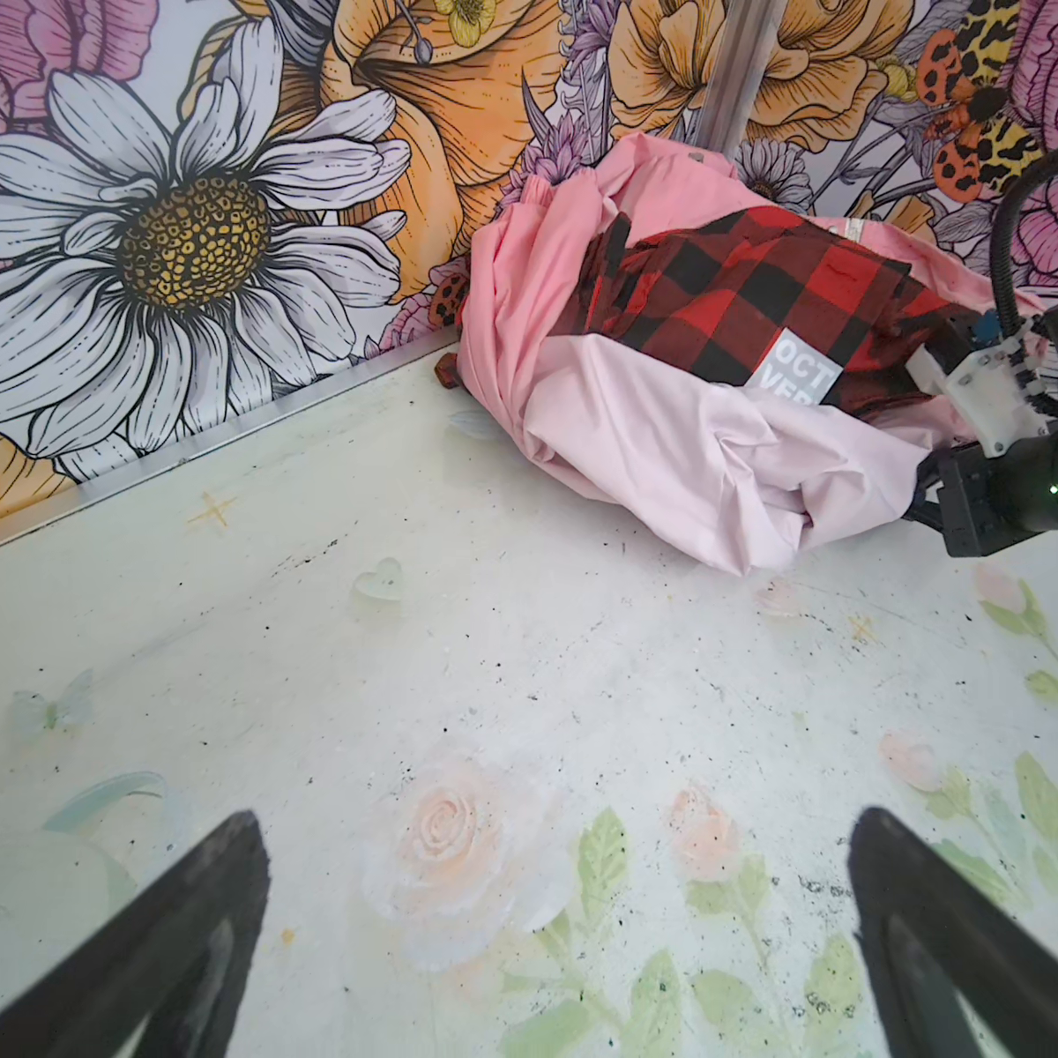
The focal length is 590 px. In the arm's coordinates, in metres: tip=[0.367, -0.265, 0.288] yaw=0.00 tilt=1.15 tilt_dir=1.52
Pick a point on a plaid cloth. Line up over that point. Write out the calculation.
Plaid cloth: at (697, 295)
Where the gripper would land: (494, 974)
Offset right in the picture ≈ 0.126 m
Offset up in the picture ≈ 0.387 m
Picture right, in the arm's axes = (cos(yaw), sin(yaw)) = (cos(0.00), sin(0.00)) = (1.000, 0.000)
Picture up, in the arm's axes = (-sin(yaw), cos(yaw)) = (0.000, 1.000)
Move = offset right × picture right + offset up × picture up = 0.126 × (1.000, 0.000) + 0.387 × (0.000, 1.000) = (0.126, 0.387) m
Target = tip + move = (0.367, -0.265) + (0.126, 0.387) = (0.493, 0.122) m
Length of the move = √(0.126² + 0.387²) = 0.407 m
Lined up to begin with (within 0.02 m)? 0.407 ≥ 0.02, so no
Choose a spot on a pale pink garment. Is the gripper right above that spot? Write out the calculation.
Pale pink garment: at (750, 475)
Where the gripper would land: (494, 974)
Offset right in the picture ≈ 0.152 m
Offset up in the picture ≈ 0.248 m
Picture right, in the arm's axes = (cos(yaw), sin(yaw)) = (cos(0.00), sin(0.00)) = (1.000, 0.000)
Picture up, in the arm's axes = (-sin(yaw), cos(yaw)) = (0.000, 1.000)
Move = offset right × picture right + offset up × picture up = 0.152 × (1.000, 0.000) + 0.248 × (0.000, 1.000) = (0.152, 0.248) m
Target = tip + move = (0.367, -0.265) + (0.152, 0.248) = (0.519, -0.017) m
Length of the move = √(0.152² + 0.248²) = 0.291 m
Lined up (within 0.02 m)? 0.291 ≥ 0.02, so no
